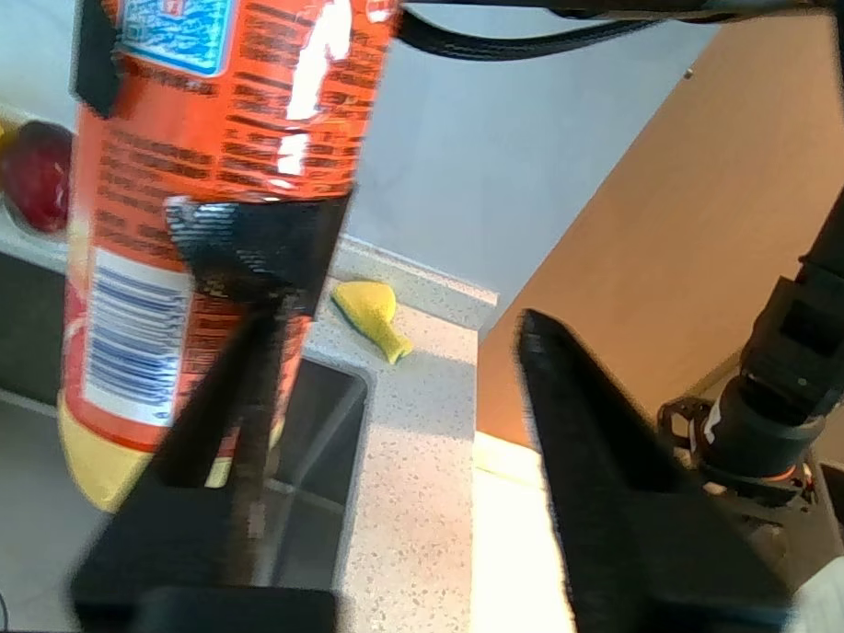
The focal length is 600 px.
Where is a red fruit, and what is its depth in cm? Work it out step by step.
Position in the image: (35, 148)
Opposite edges: (29, 223), (36, 121)
Size in the image = √((36 − 29)² + (223 − 121)²) = 102 px
Actual size ≈ 8.3 cm
Depth = focal length × actual size / size in the image = 600 × 8.3 / 102 = 48.8 cm
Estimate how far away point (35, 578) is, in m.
0.536
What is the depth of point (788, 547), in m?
0.548
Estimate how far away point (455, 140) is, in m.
0.484
